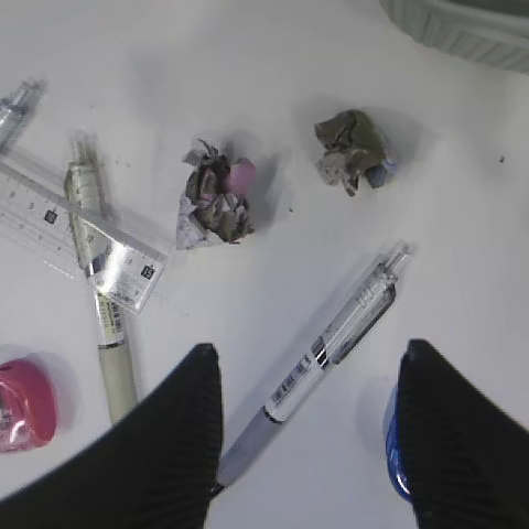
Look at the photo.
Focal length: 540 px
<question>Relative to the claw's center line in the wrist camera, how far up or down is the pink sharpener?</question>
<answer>9.7cm down</answer>
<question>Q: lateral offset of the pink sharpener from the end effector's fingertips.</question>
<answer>13.3cm left</answer>
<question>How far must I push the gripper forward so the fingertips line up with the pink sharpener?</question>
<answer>about 9.8cm</answer>
